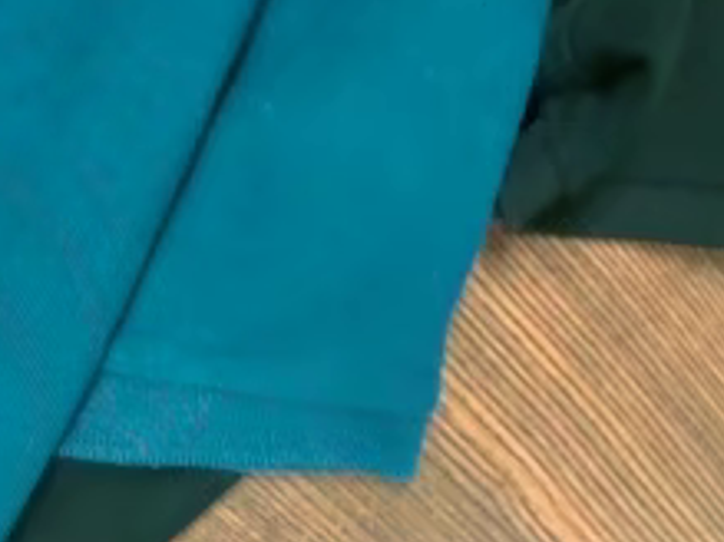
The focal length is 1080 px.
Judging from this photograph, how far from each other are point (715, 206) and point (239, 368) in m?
0.12

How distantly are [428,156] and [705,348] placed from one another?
10.1cm

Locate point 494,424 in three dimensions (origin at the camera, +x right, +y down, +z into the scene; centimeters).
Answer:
(3.2, 3.7, 25.6)

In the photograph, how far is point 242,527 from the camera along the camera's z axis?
23.7 centimetres

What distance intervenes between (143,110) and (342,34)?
43 millimetres

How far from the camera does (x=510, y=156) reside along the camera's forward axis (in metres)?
0.23

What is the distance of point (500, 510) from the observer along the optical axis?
0.837 ft

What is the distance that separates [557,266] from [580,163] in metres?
0.04

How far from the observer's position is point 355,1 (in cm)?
22.5

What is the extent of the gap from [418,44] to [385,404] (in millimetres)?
75

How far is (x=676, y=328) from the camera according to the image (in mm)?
273

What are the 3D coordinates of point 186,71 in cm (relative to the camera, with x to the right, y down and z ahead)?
(-3.4, -3.8, 21.6)

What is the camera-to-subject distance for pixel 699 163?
0.863 ft

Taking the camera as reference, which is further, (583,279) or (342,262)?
(583,279)

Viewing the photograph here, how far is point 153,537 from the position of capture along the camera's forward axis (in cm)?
22.7

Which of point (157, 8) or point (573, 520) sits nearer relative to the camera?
point (157, 8)

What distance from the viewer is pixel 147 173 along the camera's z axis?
8.42 inches

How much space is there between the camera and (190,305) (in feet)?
0.72

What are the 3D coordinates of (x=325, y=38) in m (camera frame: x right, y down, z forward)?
(-0.007, -0.047, 0.224)

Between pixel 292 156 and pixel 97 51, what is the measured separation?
0.139 ft
